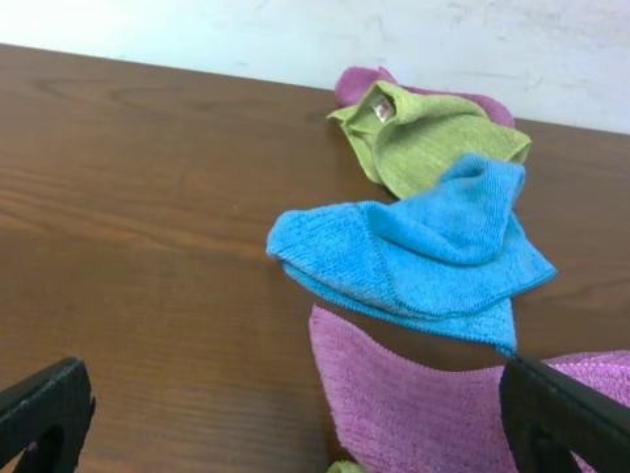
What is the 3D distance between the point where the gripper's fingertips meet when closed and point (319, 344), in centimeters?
17.7

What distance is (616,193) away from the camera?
494 millimetres

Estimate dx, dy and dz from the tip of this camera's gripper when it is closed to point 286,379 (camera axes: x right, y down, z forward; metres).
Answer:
(-0.012, 0.053, 0.166)

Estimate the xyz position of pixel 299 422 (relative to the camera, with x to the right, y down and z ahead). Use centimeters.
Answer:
(-0.9, 10.6, 24.3)

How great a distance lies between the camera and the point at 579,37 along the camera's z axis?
0.551 metres

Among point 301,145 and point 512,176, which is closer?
point 512,176

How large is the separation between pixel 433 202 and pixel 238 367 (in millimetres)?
205

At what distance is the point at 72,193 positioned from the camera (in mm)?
352

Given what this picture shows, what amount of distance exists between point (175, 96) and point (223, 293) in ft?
1.042

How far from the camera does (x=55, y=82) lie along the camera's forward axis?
49.5cm

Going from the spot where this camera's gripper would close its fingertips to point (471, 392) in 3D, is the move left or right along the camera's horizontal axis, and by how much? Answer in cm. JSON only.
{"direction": "right", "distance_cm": 9.4}

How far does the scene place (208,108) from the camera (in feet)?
1.643

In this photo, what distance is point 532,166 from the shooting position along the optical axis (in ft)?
1.691

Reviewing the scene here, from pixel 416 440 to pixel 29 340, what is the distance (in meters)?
0.235

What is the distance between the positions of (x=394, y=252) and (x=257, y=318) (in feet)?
0.377

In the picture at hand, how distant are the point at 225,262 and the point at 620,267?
1.149ft

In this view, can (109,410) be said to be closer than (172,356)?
Yes

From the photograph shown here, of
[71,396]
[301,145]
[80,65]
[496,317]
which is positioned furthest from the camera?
[80,65]

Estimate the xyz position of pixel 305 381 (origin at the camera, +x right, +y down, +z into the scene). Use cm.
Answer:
(-0.6, 8.9, 26.2)

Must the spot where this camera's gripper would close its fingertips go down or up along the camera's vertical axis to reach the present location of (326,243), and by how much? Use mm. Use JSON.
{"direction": "up", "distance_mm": 29}

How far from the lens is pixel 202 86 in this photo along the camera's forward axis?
54.5cm

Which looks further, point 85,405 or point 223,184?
point 223,184

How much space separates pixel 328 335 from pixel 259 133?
11.07 inches

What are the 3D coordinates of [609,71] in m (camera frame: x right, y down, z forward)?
(0.384, -0.216, 0.576)

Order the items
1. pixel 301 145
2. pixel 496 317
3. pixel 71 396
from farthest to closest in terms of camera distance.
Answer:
pixel 301 145
pixel 496 317
pixel 71 396

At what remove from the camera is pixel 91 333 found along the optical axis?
0.261 meters

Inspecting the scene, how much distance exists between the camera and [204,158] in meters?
0.422
